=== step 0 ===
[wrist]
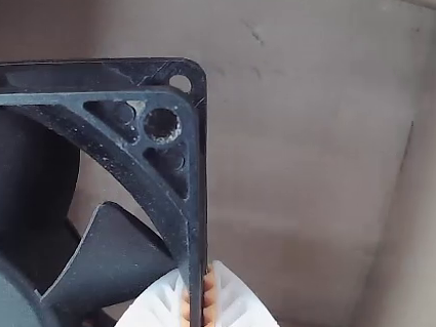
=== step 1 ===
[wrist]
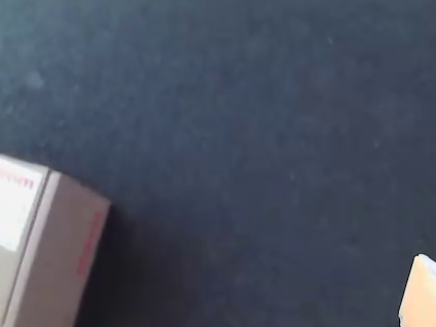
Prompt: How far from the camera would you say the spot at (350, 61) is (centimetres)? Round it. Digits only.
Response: 38

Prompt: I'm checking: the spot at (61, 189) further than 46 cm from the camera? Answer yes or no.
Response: No.

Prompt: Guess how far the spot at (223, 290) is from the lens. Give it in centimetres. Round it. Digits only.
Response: 35

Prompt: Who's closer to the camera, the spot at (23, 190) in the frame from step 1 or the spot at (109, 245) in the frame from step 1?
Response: spot at (23, 190) in the frame from step 1

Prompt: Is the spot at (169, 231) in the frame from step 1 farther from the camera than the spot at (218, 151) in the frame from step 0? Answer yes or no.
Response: Yes.

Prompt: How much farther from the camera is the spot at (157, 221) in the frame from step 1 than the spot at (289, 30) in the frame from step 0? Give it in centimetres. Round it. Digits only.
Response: 19

